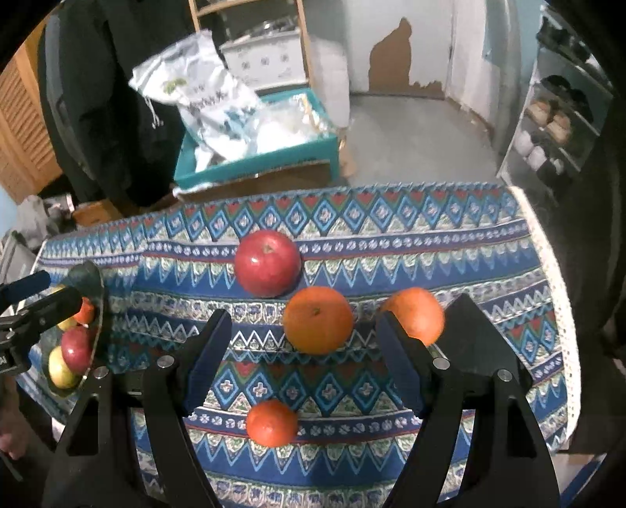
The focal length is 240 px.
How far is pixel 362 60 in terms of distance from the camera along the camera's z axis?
1.085 metres

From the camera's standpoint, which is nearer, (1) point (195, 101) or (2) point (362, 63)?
(1) point (195, 101)

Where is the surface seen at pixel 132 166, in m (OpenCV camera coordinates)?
(-0.485, -0.245, 0.528)

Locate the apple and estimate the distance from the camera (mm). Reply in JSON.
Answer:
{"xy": [268, 262], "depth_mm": 227}

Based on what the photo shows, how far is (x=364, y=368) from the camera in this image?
22.0 cm

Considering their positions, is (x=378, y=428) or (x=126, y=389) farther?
(x=378, y=428)

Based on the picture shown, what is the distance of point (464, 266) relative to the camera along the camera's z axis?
10.00 inches

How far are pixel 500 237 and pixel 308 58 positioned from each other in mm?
623

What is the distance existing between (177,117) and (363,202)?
1.707 feet

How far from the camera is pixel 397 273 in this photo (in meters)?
0.267

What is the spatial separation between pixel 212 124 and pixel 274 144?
0.152 m

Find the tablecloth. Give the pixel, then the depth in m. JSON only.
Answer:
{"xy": [352, 242], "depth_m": 0.287}

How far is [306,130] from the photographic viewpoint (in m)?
0.450

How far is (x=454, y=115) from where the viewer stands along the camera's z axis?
1.108 metres

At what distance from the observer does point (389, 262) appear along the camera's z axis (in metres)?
0.274

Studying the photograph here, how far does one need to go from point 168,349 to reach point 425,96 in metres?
1.866

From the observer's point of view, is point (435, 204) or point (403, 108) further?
point (403, 108)

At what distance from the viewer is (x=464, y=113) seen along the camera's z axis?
1112mm

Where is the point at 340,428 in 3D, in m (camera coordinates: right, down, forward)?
(0.037, 0.170, 0.186)
